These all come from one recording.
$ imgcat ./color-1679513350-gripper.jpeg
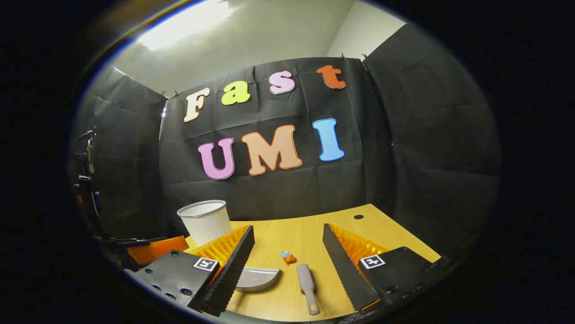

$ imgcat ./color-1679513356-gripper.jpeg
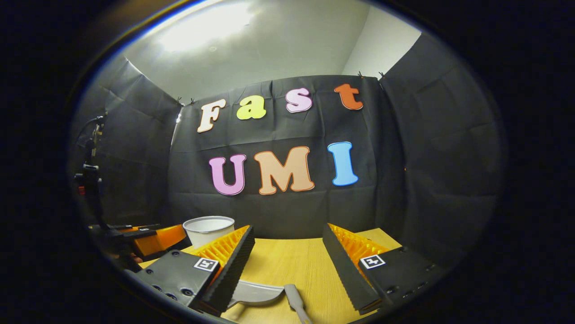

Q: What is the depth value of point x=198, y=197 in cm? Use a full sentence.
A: Relative to the camera, point x=198, y=197 sits at a depth of 75.1cm.
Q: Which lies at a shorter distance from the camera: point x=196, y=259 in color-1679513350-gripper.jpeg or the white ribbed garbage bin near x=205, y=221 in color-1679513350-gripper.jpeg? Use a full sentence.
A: Comparing point x=196, y=259 in color-1679513350-gripper.jpeg and the white ribbed garbage bin near x=205, y=221 in color-1679513350-gripper.jpeg, the smaller distance from the camera belongs to point x=196, y=259 in color-1679513350-gripper.jpeg.
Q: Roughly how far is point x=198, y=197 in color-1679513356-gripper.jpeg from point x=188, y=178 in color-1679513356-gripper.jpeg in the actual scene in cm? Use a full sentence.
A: Point x=198, y=197 in color-1679513356-gripper.jpeg and point x=188, y=178 in color-1679513356-gripper.jpeg are 14.7cm apart.
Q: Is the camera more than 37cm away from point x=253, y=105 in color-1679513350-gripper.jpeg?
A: Yep.
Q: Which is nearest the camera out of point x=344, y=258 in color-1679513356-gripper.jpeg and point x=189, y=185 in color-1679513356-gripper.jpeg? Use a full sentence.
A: Weighing point x=344, y=258 in color-1679513356-gripper.jpeg against point x=189, y=185 in color-1679513356-gripper.jpeg for camera distance, the nearer is point x=344, y=258 in color-1679513356-gripper.jpeg.
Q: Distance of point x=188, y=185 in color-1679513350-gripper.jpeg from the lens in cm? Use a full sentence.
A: Judging by eye, point x=188, y=185 in color-1679513350-gripper.jpeg is 88.4cm from the camera.
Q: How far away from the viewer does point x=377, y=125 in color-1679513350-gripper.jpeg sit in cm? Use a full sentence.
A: Point x=377, y=125 in color-1679513350-gripper.jpeg lies at roughly 75.0cm from the camera.
